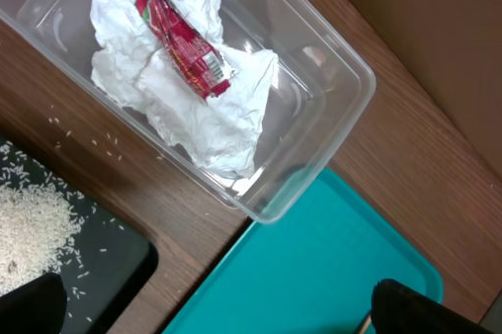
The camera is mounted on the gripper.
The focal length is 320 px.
Q1. need to line up on the red wrapper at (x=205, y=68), how much each way
[millimetres] Positive means right and down.
A1. [-17, -26]

Q2. How far in front of the end effector tip, along its axis, is the black tray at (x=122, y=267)? [millimetres]
A2. 219

Q3. By how much should the gripper move forward to bring its tips level with the red wrapper? [millimetres]
A3. 288

